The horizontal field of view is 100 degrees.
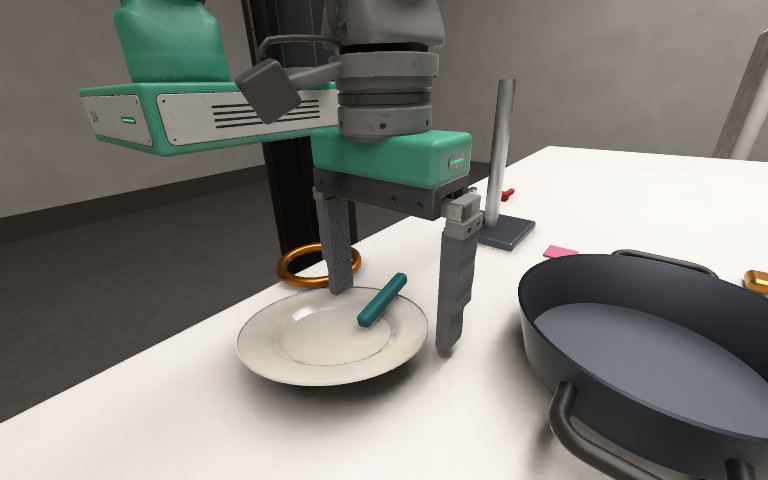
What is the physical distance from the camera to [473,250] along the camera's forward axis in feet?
0.725

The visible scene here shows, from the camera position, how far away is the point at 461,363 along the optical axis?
251mm

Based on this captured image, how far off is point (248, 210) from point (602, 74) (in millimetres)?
3846

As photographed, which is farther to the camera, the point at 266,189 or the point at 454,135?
the point at 266,189

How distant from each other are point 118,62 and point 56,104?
0.703 metres

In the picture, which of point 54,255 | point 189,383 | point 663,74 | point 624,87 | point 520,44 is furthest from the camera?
point 520,44

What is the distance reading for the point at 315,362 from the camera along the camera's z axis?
0.755 ft

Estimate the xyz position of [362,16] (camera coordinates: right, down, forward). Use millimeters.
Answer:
(-11, -116, 169)

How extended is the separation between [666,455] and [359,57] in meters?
0.268

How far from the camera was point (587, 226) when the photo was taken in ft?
1.586

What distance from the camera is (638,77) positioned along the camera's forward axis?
3.242 meters

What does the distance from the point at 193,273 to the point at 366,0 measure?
2137 mm

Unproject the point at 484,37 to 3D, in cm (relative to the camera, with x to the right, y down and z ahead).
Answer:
(123.6, -249.0, 399.8)

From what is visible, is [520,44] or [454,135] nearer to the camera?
[454,135]

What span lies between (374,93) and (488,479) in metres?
0.225

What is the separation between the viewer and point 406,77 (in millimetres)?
186

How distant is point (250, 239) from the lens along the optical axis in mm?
2377

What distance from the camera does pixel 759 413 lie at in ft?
0.662

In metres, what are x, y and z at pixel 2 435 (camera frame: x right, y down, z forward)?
(-0.243, 0.125, 0.207)

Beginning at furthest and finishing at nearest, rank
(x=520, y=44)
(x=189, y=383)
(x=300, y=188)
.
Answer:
(x=520, y=44), (x=300, y=188), (x=189, y=383)

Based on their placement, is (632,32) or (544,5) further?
(544,5)

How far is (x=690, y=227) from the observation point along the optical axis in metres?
0.470

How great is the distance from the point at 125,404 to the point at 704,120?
14.575 feet
